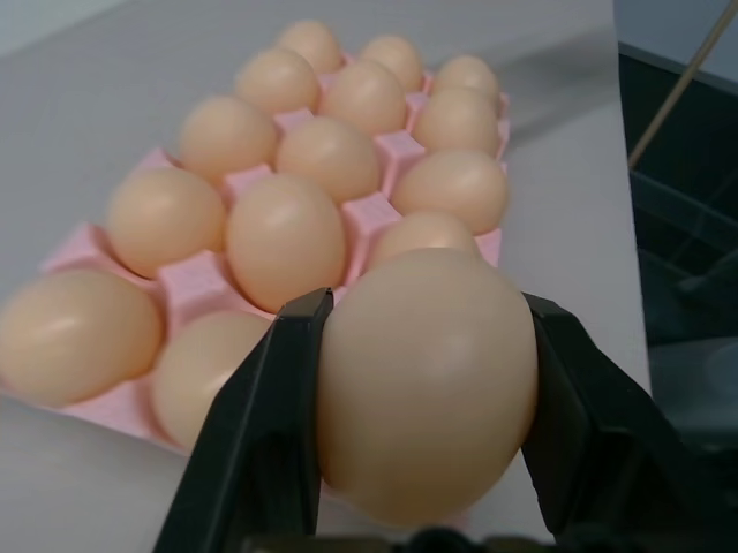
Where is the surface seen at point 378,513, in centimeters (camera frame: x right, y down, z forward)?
(0.1, 3.9, 7.4)

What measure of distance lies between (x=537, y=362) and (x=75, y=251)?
0.14m

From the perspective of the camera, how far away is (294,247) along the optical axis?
13.4 cm

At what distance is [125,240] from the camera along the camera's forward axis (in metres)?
0.14

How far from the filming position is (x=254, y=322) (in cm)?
12.3

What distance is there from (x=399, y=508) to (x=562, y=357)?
0.04 m

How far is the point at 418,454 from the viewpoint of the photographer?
69 millimetres

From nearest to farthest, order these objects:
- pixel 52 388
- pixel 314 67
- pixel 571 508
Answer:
pixel 571 508 → pixel 52 388 → pixel 314 67

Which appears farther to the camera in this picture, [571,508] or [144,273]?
[144,273]

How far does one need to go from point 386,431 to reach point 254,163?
13.0 cm

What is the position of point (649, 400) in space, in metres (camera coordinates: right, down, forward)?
(0.041, 0.018, 0.066)

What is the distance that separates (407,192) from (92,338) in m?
0.11

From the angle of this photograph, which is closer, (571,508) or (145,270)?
(571,508)

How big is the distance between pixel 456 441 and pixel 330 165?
11.4cm

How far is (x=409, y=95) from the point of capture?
0.757ft

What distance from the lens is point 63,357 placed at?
0.364 ft

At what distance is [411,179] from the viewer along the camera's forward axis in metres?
0.17

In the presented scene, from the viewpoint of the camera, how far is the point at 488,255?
0.16 m

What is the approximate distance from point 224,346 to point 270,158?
9.1 centimetres

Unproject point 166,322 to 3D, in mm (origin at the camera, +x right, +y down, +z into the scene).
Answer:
(-61, 13, 136)

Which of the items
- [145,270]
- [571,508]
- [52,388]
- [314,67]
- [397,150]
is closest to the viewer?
[571,508]

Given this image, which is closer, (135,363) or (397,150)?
(135,363)

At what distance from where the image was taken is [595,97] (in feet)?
1.09
